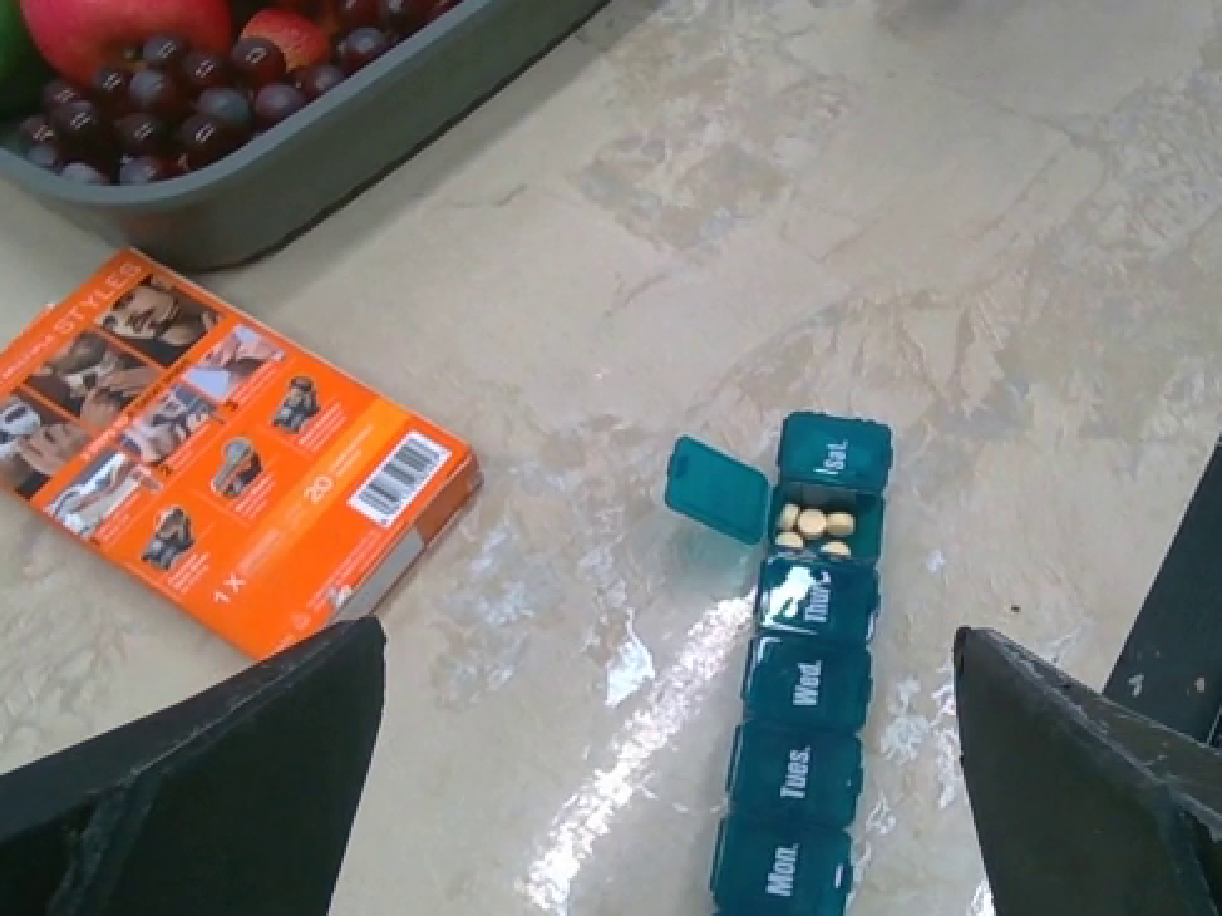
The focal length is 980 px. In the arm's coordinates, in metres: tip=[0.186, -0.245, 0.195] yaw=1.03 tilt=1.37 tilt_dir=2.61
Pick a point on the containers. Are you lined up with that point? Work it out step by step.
Containers: at (804, 751)
Spot straight below the gripper: (687, 854)
Gap right in the picture ≈ 0.036 m
Gap up in the picture ≈ 0.026 m
Picture right, in the arm's axes = (cos(yaw), sin(yaw)) = (cos(1.03), sin(1.03)) = (0.515, 0.857)
Picture up, in the arm's axes = (-sin(yaw), cos(yaw)) = (-0.857, 0.515)
Move = gap right × picture right + gap up × picture up = 0.036 × (0.515, 0.857) + 0.026 × (-0.857, 0.515) = (-0.004, 0.044) m
Target = tip + move = (0.186, -0.245) + (-0.004, 0.044) = (0.182, -0.201) m
Length of the move = √((-0.004)² + 0.044²) = 0.044 m
Lined up (within 0.02 m)? 0.044 ≥ 0.02, so no
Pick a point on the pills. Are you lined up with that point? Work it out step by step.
Pills: at (814, 528)
Spot straight below the gripper: (687, 854)
Gap right in the picture ≈ 0.044 m
Gap up in the picture ≈ 0.111 m
Picture right, in the arm's axes = (cos(yaw), sin(yaw)) = (cos(1.03), sin(1.03)) = (0.515, 0.857)
Picture up, in the arm's axes = (-sin(yaw), cos(yaw)) = (-0.857, 0.515)
Move = gap right × picture right + gap up × picture up = 0.044 × (0.515, 0.857) + 0.111 × (-0.857, 0.515) = (-0.072, 0.095) m
Target = tip + move = (0.186, -0.245) + (-0.072, 0.095) = (0.114, -0.150) m
Length of the move = √((-0.072)² + 0.095²) = 0.119 m
Lined up (within 0.02 m)? 0.119 ≥ 0.02, so no
